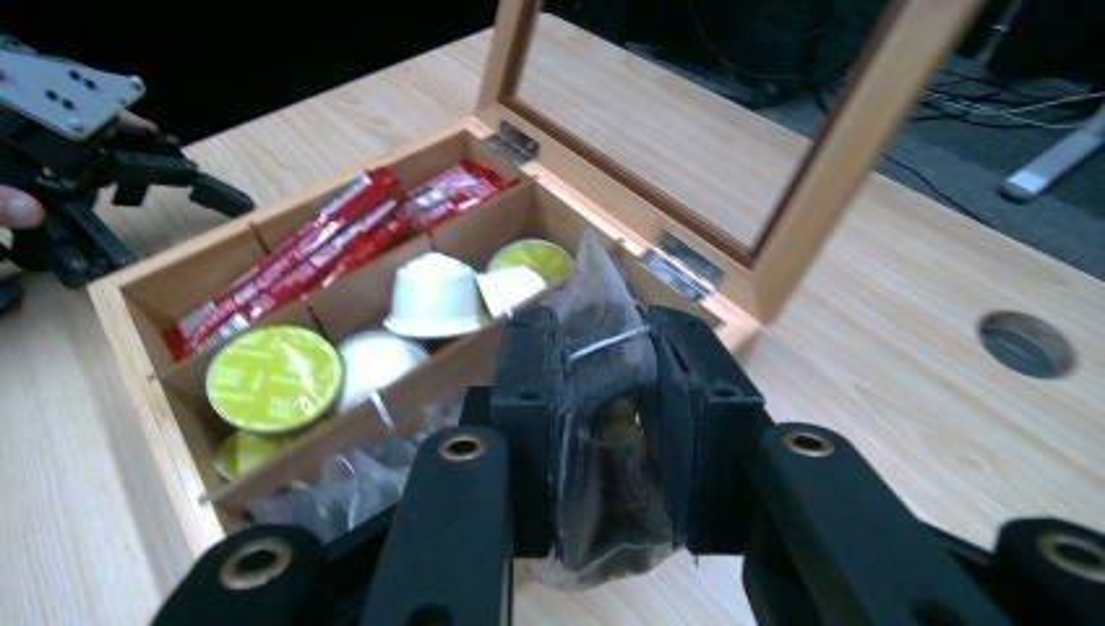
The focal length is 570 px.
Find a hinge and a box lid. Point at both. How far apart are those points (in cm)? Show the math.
Hinge: pixel (673, 262), depth: about 27.5 cm
Box lid: pixel (746, 228), depth: about 27.0 cm
Difference across the image: about 3.7 cm
Depth difference = 27.5 - 27.0 = 0.5 cm
Distance = sqrt(difference across the image^2 + depth difference^2) = sqrt(3.7^2 + 0.5^2) = 3.7 cm
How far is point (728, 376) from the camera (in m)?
0.081
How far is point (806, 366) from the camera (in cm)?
32.2
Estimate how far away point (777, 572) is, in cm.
7.0
